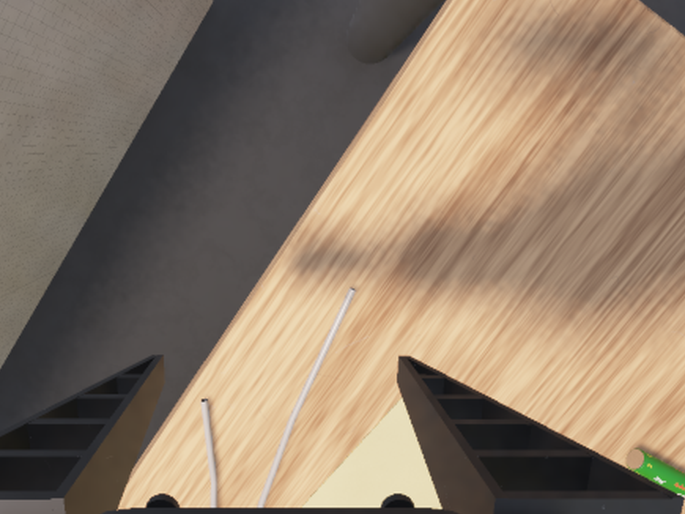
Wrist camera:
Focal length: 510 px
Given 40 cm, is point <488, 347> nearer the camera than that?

Yes

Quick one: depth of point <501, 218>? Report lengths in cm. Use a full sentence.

The estimated depth of point <501, 218> from the camera is 23.2 cm.

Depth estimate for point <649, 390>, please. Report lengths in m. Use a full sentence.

In this image, the depth of point <649, 390> is roughly 0.255 m.

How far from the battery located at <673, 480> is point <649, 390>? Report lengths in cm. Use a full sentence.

The distance separating point <649, 390> and the battery located at <673, 480> is roughly 4.2 cm.

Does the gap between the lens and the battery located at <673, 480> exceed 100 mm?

Yes

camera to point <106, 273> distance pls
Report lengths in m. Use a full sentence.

From the lens, point <106, 273> is about 0.965 m away.

